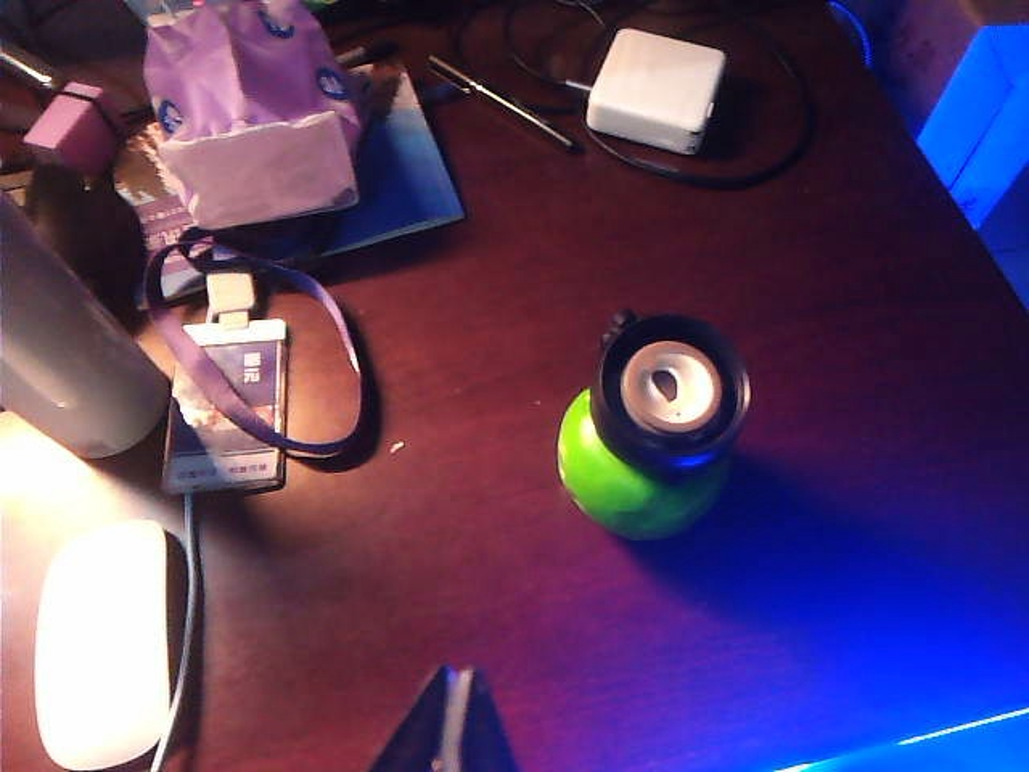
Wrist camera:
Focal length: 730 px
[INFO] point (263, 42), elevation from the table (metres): 0.084
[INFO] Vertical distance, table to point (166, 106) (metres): 0.079
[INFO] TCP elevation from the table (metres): 0.267
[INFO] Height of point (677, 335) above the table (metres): 0.114
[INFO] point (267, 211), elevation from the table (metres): 0.035
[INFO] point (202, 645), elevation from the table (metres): 0.000
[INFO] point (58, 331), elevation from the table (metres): 0.096
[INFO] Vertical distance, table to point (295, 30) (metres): 0.075
